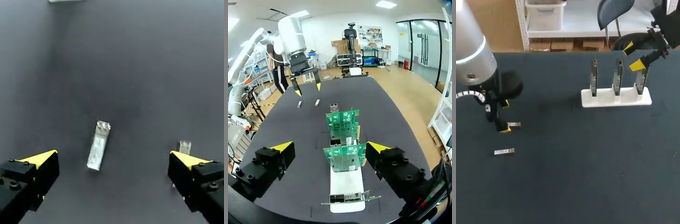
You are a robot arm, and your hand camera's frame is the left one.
- camera-to-spot at pixel (41, 115) distance (mm): 187
- deeper object, the spot at pixel (112, 108) vs the spot at pixel (31, 16): spot at pixel (31, 16)
- the spot at pixel (109, 151) camera range (mm): 174
- the spot at pixel (32, 63) depth (from camera) (mm): 197
- the spot at pixel (61, 96) distance from lens (mm): 186
- the spot at pixel (138, 42) range from camera (mm): 183
